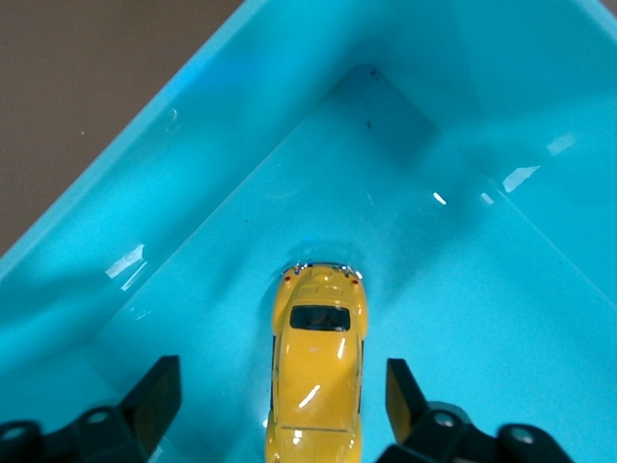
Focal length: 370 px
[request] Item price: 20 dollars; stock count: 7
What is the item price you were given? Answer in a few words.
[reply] 20 dollars
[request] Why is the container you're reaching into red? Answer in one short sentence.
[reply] The container is blue, not red.
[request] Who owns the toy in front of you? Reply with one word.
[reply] Unknown
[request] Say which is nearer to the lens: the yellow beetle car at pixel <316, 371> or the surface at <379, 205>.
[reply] the yellow beetle car at pixel <316, 371>
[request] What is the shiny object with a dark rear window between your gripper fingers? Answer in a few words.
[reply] A yellow toy car
